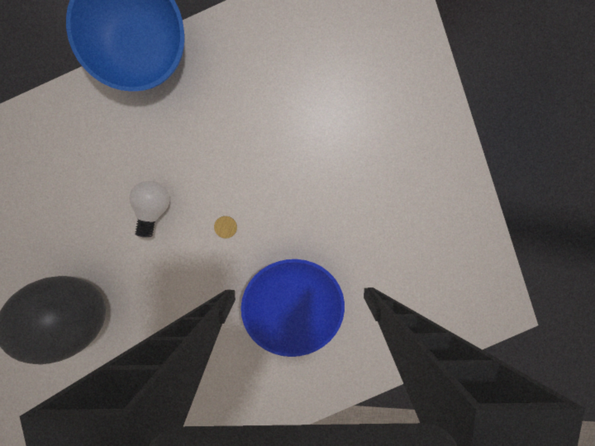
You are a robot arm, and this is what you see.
**Question:** Find the depth of the ball at pixel (51, 320). Answer in a sentence.
**Answer:** The ball at pixel (51, 320) has a depth from the camera of 8.0 inches.

**Question:** How far away from the viewer does the bowl at pixel (292, 307) sit? Answer in a sentence.
**Answer:** The bowl at pixel (292, 307) appears at a camera distance of 10.6 inches.

**Question:** Camera distance of the coin at pixel (225, 227)? Answer in a sentence.
**Answer:** The coin at pixel (225, 227) sits 10.1 inches from the camera.

**Question:** Can you tell if the spot at pixel (286, 318) is closer to the camera than the bulb at pixel (148, 206)? Yes or no?
**Answer:** no

